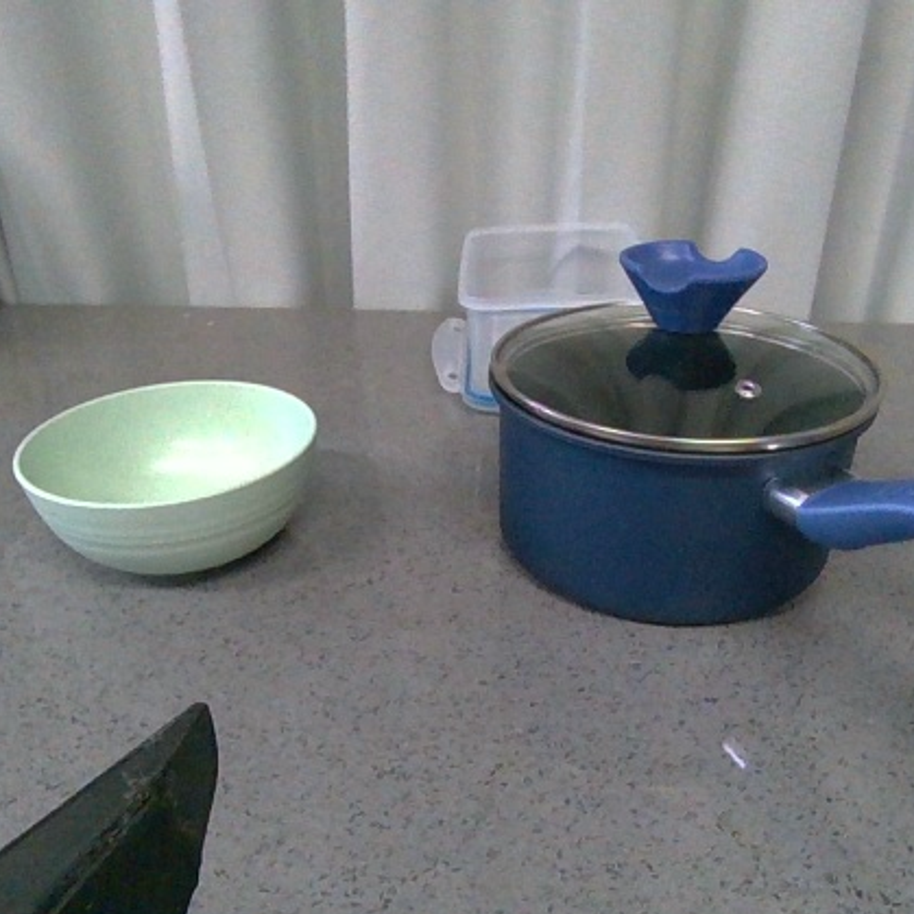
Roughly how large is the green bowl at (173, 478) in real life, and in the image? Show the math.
Physical size ≈ 12.0 cm
Edges: (16, 478), (306, 478)
Apparent size = 306 - 16 = 290 px
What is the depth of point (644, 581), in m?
0.347
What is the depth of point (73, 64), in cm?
65.8
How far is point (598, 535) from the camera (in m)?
0.345
